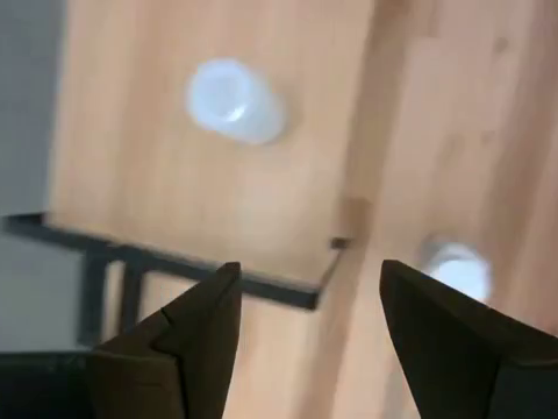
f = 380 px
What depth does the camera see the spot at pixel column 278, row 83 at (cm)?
Depth: 21.6 cm.
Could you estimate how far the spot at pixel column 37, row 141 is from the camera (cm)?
That's 136.2 cm.
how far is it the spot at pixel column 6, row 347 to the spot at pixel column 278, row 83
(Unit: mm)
Roughly 1788 mm.
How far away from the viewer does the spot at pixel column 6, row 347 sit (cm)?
The depth is 148.2 cm.
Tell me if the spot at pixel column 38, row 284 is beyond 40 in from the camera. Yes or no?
yes
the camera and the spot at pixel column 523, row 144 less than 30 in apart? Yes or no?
yes
